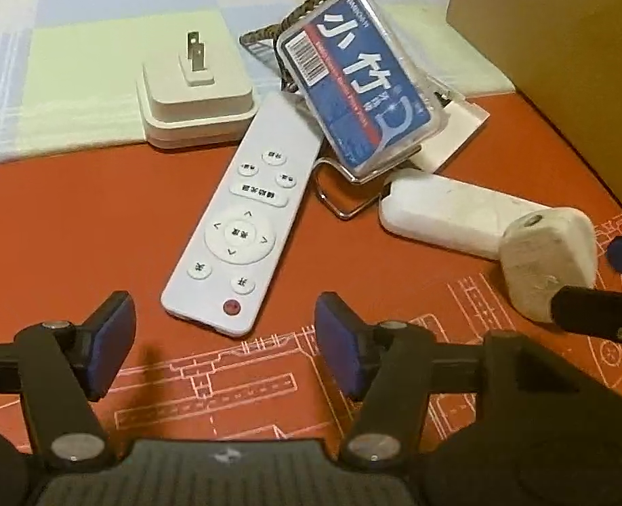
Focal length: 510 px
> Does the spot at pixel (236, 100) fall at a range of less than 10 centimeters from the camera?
no
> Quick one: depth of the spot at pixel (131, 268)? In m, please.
Looks like 0.216 meters.
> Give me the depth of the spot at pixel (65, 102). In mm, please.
About 271 millimeters from the camera.
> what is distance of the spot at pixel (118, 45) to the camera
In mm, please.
313 millimeters or so.
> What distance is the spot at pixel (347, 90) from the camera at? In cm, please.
23.8 centimeters, roughly.
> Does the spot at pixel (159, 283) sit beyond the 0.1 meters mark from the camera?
yes
